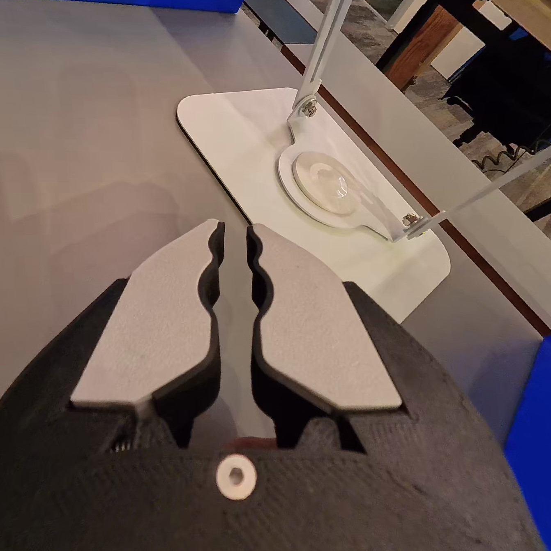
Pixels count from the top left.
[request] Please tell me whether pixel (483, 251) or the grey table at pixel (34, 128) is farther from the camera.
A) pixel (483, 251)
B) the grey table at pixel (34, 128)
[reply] A
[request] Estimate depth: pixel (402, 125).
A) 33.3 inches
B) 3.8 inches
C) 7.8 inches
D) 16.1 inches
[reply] D
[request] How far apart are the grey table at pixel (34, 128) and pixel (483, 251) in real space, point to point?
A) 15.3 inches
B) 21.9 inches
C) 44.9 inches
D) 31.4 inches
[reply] A
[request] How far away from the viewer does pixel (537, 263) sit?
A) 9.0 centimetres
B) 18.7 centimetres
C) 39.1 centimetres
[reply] C
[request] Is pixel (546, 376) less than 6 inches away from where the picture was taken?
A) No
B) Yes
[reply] A
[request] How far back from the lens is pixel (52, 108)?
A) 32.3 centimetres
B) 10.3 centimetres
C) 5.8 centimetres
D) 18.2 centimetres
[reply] D
